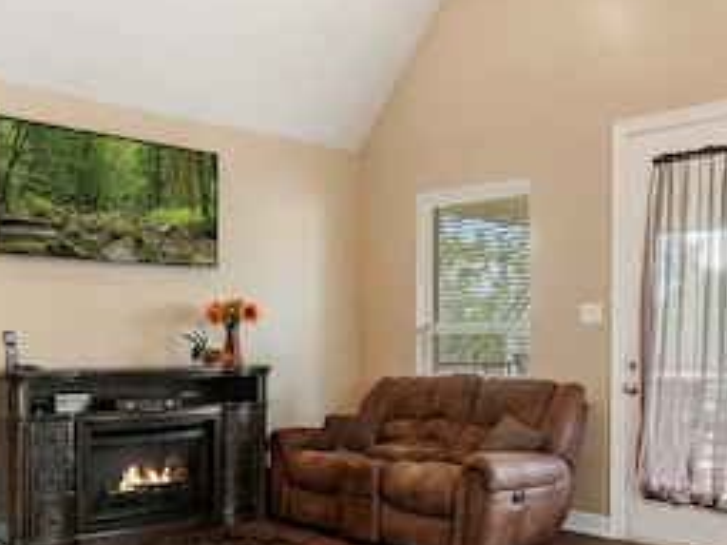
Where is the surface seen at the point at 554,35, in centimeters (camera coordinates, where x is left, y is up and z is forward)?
(-119, 144, 516)

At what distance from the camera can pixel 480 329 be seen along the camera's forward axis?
5.67 meters

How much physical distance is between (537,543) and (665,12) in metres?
3.01

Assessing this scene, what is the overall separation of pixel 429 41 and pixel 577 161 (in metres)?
1.69

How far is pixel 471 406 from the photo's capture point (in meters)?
5.10

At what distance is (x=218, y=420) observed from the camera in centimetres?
535

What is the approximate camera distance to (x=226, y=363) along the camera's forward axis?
558 centimetres

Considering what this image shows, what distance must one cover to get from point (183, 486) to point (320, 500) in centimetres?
89

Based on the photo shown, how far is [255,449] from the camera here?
548cm

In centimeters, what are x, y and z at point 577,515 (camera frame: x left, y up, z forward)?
(-128, -146, 481)

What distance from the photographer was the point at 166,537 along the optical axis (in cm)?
505

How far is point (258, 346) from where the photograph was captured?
20.0ft

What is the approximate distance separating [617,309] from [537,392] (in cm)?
68

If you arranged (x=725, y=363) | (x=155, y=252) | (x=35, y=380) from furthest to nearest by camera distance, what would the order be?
1. (x=155, y=252)
2. (x=35, y=380)
3. (x=725, y=363)

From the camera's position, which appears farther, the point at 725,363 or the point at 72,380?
the point at 72,380

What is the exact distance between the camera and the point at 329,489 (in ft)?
16.1

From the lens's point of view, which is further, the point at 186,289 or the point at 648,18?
the point at 186,289

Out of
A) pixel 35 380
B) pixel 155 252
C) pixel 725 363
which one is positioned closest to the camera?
pixel 725 363

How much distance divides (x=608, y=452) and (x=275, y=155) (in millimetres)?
3161

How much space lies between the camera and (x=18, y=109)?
5.37 metres

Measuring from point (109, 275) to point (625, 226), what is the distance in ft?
10.3

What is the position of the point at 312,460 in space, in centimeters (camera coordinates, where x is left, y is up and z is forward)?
(27, -112, 506)

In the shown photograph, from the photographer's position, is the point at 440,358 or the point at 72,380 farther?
the point at 440,358
